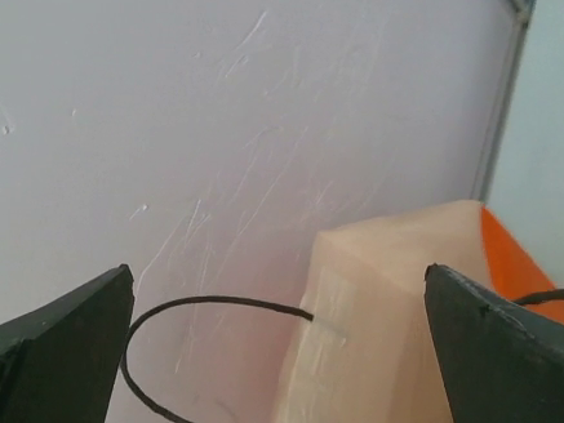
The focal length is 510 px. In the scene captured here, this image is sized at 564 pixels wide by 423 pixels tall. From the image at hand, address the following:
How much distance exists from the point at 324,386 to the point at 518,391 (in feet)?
0.827

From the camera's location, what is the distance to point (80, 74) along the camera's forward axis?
1.025ft

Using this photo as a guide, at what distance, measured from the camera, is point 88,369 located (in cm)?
11.3

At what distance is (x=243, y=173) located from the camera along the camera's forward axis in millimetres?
397

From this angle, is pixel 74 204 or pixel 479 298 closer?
pixel 479 298

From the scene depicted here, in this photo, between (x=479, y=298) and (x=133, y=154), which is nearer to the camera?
(x=479, y=298)

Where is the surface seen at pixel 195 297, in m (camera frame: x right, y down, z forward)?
(-0.063, 0.063, 0.370)

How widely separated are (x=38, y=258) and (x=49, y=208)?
30 mm

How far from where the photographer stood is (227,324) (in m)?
0.390

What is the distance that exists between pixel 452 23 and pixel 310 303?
0.429m

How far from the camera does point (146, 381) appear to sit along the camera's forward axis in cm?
34.5

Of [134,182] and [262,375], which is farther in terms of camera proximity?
[262,375]

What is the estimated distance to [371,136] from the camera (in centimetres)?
49.8

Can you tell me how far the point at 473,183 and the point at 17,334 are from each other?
1.967 feet

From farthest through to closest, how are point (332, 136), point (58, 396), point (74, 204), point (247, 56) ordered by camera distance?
point (332, 136) → point (247, 56) → point (74, 204) → point (58, 396)

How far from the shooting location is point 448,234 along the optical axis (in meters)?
0.324

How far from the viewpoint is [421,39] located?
55.3 centimetres

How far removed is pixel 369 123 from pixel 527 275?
0.709 ft

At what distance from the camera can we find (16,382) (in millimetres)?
83

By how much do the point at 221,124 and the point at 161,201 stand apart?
0.077m

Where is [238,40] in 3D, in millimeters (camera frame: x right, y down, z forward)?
(-34, -133, 391)

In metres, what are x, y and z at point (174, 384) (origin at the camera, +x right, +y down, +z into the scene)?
(-0.077, 0.124, 0.360)

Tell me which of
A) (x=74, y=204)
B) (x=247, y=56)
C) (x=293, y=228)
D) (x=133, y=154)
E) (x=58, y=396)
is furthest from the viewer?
(x=293, y=228)
